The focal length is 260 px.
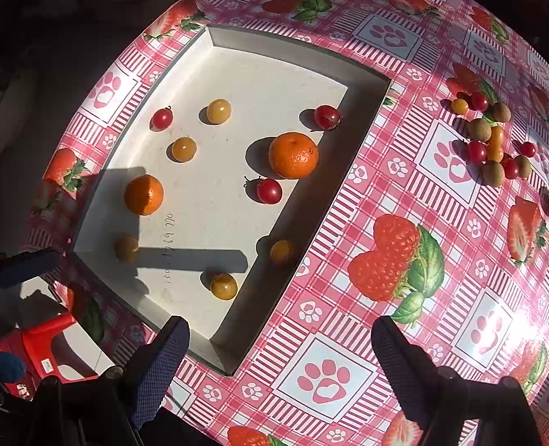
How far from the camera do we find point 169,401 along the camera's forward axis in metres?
0.205

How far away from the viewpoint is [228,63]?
0.248m

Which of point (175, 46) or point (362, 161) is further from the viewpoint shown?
point (175, 46)

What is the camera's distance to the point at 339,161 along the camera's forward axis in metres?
0.217

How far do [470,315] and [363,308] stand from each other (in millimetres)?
117

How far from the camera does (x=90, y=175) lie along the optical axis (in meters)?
0.247

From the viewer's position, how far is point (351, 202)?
214mm

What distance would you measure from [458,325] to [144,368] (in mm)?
256

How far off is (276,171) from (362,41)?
20.7 cm

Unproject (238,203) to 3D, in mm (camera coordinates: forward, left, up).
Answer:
(223, 31, 17)

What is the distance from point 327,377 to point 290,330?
0.057 metres

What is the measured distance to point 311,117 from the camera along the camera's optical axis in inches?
8.93

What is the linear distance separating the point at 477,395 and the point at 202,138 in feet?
0.884

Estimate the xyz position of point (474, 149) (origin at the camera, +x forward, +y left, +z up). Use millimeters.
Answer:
(190, -194, 79)

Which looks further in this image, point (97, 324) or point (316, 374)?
point (97, 324)

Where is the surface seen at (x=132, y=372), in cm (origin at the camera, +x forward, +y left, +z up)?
(6.6, 4.9, -4.9)

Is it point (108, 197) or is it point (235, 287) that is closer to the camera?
point (235, 287)

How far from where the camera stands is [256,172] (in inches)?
8.84

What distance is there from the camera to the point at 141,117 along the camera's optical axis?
0.763 feet

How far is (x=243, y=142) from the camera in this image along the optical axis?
23.0 centimetres

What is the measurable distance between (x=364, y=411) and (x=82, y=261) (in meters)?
0.319
